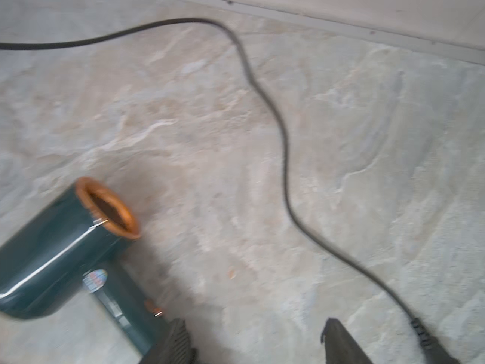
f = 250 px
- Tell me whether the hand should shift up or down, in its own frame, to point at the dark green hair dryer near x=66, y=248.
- down
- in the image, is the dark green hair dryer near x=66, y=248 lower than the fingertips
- no
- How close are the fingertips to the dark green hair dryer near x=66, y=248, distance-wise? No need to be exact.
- roughly 20 centimeters
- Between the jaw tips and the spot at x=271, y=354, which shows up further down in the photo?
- the spot at x=271, y=354
